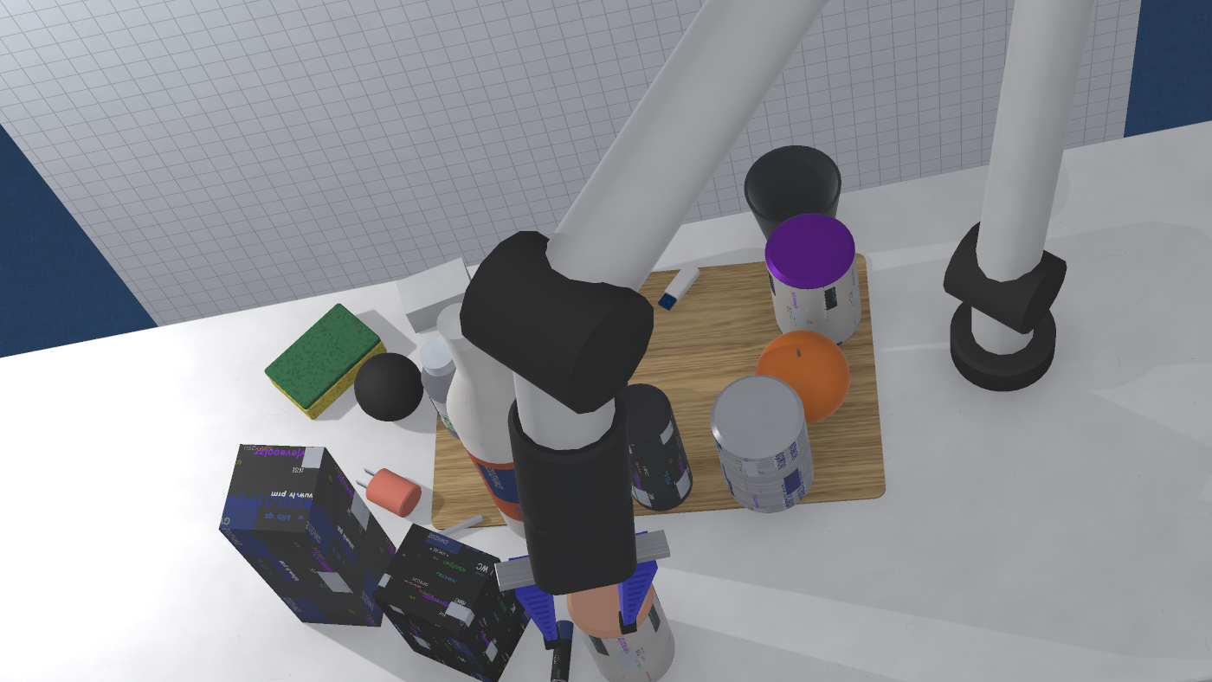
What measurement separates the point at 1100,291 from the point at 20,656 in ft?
3.209

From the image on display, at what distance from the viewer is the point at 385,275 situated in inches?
86.58

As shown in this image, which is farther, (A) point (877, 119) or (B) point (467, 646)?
(A) point (877, 119)

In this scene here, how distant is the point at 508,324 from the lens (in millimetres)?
844

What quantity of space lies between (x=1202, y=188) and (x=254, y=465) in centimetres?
84.5

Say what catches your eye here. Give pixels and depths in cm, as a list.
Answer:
- can [814,276]: 141.6 cm
- block [433,292]: 156.7 cm

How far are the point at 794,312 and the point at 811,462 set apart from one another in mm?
128

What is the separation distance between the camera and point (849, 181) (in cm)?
213.9

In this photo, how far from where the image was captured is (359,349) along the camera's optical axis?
1.562 metres

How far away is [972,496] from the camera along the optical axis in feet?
4.652

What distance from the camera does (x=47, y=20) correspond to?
1.748 metres

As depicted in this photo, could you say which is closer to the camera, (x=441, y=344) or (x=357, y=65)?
(x=441, y=344)

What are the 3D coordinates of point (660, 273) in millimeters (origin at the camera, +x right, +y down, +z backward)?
(50, -61, -1575)

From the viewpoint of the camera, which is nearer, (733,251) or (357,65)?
(733,251)

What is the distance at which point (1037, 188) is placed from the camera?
4.150 feet

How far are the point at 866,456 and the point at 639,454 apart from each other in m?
0.209

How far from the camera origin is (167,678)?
146.3 centimetres

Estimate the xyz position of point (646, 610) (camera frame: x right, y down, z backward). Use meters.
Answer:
(0.030, 0.199, -1.289)
